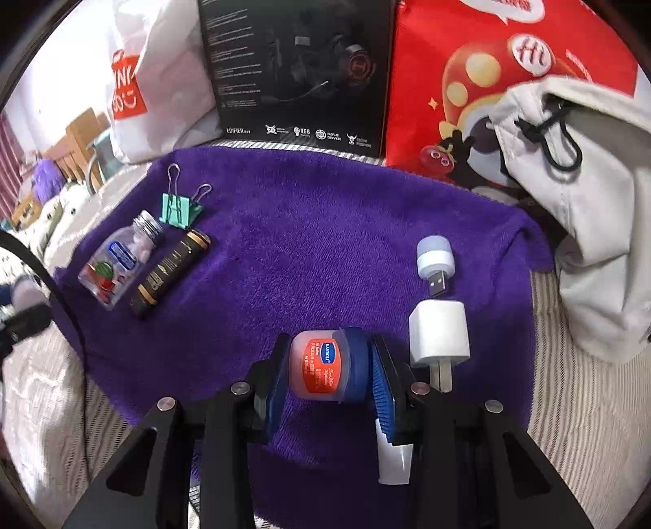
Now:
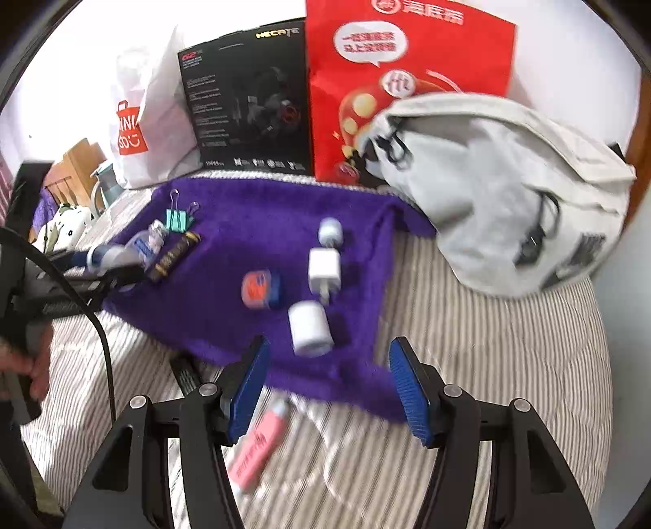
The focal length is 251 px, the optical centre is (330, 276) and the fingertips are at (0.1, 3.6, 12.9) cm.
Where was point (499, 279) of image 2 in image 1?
[624, 350]
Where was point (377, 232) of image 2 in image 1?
[500, 264]
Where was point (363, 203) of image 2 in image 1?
[476, 212]
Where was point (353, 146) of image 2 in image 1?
[456, 125]
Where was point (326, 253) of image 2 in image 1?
[446, 308]
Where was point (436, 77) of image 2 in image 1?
[573, 62]
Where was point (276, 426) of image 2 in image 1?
out of view
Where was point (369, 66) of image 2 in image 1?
[493, 19]
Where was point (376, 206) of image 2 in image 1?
[497, 221]
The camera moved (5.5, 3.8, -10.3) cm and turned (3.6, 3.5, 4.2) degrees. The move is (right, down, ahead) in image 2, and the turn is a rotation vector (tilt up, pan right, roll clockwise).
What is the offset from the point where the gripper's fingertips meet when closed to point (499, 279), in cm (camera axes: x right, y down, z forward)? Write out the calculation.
Match in image 1: (624, 350)
Lens distortion: too large to triangulate
Depth by eye ≈ 19.0 cm
Right of the camera ≈ 15.2 cm
Down from the camera ≈ 0.2 cm
From the fingertips = (right, down, depth) - fingertips = (15.2, 0.2, 19.0) - (0.1, 3.6, 12.9) = (15.1, -3.4, 6.1) cm
Between the fingers? no
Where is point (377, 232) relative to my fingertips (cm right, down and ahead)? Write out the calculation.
Match in image 1: (500, 264)
Lens distortion: too large to triangulate
Depth by eye ≈ 24.4 cm
Right of the camera ≈ 4.7 cm
Down from the camera ≈ -4.4 cm
From the fingertips = (right, down, depth) - fingertips = (4.7, -4.4, 24.4) - (0.1, 3.6, 12.9) = (4.6, -8.0, 11.5) cm
Between the fingers? no
